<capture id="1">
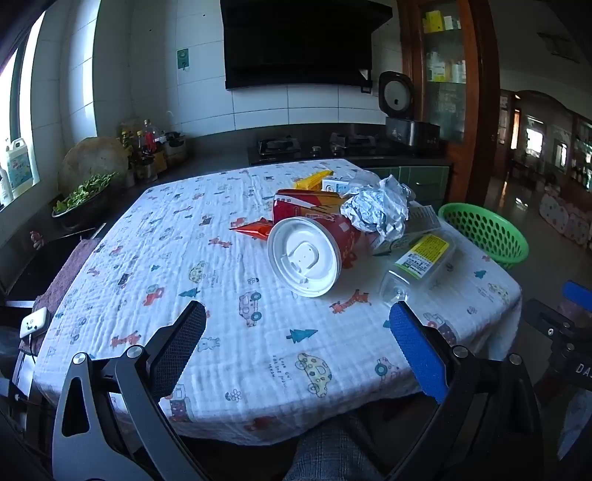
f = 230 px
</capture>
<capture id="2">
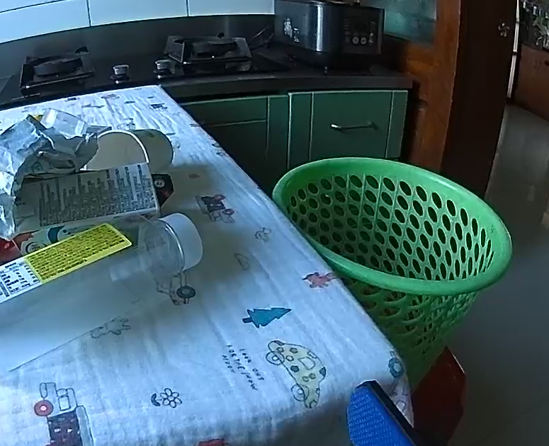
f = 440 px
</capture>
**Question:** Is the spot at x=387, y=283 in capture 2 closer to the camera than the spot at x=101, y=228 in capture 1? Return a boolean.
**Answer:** True

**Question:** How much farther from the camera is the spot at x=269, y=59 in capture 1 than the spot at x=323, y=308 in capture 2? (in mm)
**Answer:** 667 millimeters.

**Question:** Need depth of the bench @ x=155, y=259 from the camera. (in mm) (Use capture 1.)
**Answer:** Approx. 342 millimeters.

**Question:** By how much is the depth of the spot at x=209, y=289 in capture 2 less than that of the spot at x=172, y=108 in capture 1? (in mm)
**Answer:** 734 millimeters.

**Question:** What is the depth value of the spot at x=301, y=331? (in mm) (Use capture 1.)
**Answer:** Approx. 225 millimeters.

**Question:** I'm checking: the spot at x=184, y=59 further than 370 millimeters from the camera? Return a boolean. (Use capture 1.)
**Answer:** True

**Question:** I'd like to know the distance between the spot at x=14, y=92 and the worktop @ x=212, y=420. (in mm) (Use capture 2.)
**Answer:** Approx. 1026 millimeters.

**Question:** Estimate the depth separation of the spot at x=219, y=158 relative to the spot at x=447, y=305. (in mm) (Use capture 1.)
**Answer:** Approx. 827 millimeters.

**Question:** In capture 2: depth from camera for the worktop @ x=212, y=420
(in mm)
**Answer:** Approx. 208 millimeters.

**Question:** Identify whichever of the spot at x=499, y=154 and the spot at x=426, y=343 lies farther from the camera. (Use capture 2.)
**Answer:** The spot at x=499, y=154.

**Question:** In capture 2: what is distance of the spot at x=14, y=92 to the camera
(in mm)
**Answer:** Approx. 913 millimeters.

